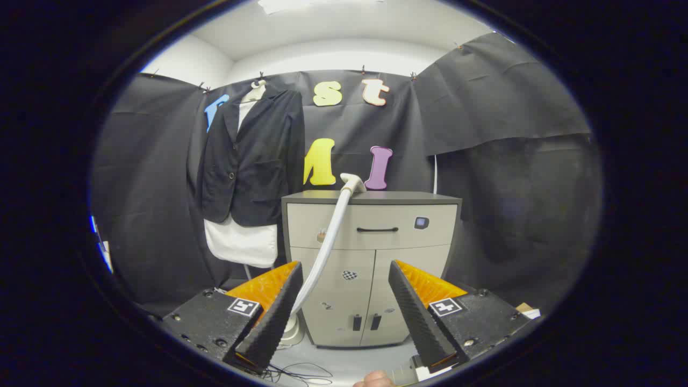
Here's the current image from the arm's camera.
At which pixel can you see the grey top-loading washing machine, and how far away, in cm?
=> not in this picture
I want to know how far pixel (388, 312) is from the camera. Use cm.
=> 54.4 centimeters
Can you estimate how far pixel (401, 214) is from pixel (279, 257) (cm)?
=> 45.1 centimeters
